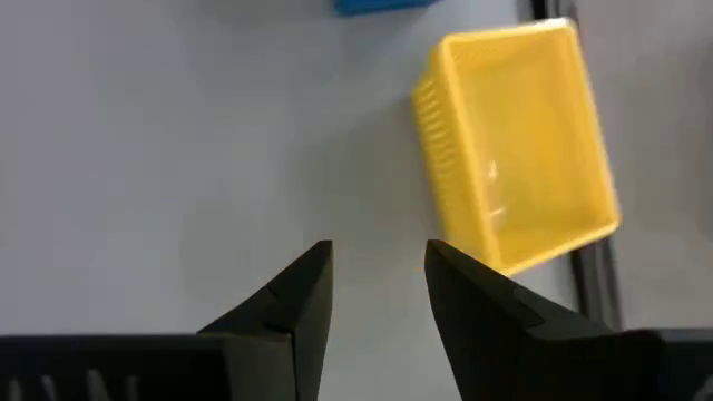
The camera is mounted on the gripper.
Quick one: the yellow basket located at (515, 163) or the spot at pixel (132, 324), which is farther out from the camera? The yellow basket located at (515, 163) is the farther one.
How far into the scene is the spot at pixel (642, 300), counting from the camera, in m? Estimated at 0.348 meters.
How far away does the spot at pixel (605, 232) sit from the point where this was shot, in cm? The depth is 24.8 centimeters.
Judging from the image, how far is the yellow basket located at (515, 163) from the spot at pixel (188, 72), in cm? Looks like 25.9 centimeters.
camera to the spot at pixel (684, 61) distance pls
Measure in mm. Depth: 372 millimeters.
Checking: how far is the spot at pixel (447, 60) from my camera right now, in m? 0.219 meters or so.
